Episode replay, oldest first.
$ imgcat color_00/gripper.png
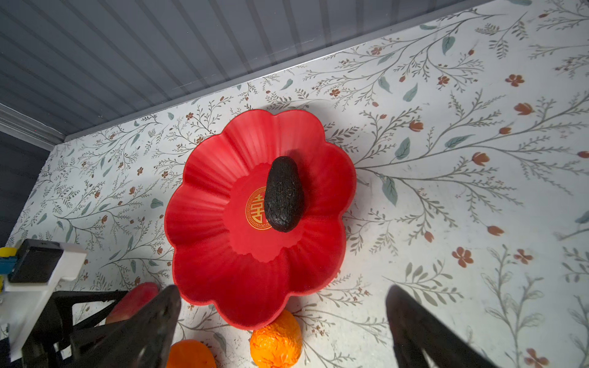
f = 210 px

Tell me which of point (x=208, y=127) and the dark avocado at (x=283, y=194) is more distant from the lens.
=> Point (x=208, y=127)
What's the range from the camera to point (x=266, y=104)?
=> 37.2 centimeters
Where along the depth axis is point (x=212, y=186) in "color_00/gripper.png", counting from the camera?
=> 31.8 centimeters
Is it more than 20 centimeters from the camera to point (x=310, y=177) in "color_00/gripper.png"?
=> Yes
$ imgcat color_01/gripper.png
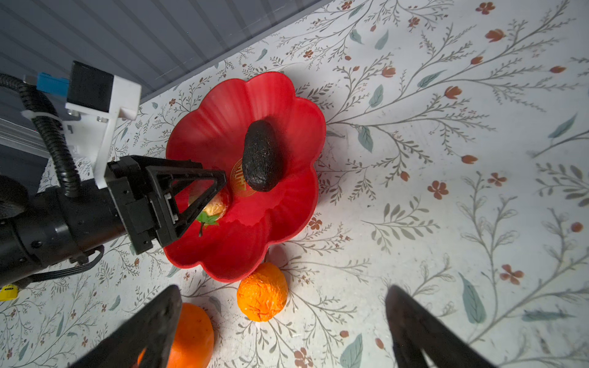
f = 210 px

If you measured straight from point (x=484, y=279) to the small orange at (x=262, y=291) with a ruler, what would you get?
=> 19.1 centimeters
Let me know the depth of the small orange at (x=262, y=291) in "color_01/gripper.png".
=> 19.6 centimeters
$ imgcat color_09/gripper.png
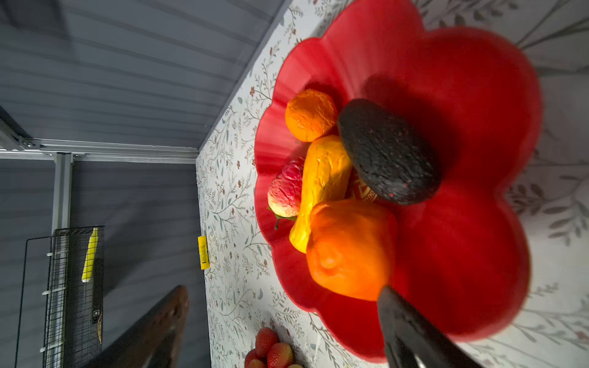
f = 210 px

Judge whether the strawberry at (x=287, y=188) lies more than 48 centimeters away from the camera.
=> No
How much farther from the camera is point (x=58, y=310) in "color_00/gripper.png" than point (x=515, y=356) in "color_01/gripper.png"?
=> 8.3 centimeters
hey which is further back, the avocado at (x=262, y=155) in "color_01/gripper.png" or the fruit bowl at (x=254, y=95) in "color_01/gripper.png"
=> The fruit bowl
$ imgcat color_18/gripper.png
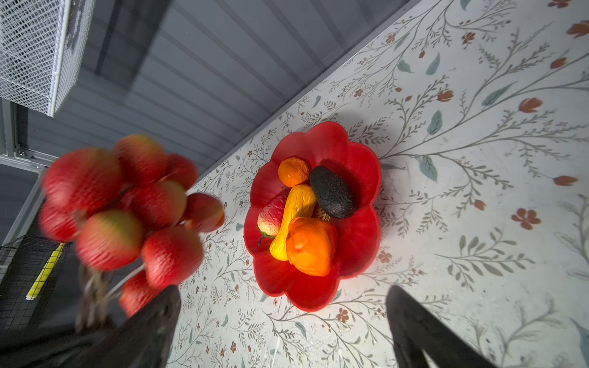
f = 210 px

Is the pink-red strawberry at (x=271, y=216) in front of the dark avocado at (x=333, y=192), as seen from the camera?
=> No
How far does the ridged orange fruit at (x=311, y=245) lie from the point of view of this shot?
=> 25.1 centimeters
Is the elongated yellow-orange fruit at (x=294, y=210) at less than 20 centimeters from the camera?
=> No
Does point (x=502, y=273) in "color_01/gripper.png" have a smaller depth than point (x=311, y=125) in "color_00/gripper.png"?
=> Yes
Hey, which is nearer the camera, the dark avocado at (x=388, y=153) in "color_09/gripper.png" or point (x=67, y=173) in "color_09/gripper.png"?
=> The dark avocado at (x=388, y=153) in "color_09/gripper.png"
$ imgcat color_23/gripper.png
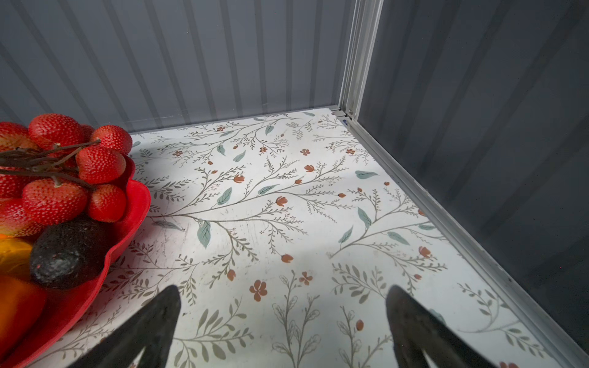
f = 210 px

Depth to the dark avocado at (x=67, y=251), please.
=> 17.3 centimeters
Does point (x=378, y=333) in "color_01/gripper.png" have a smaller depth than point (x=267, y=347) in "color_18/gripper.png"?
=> Yes
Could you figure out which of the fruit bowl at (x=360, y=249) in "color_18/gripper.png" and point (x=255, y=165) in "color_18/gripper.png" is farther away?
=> Point (x=255, y=165) in "color_18/gripper.png"
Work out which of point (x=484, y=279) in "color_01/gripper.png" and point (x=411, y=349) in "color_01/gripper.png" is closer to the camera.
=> Point (x=411, y=349) in "color_01/gripper.png"
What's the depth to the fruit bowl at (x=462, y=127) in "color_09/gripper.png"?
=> 12.1 centimeters
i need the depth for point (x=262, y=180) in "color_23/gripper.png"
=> 29.5 centimeters
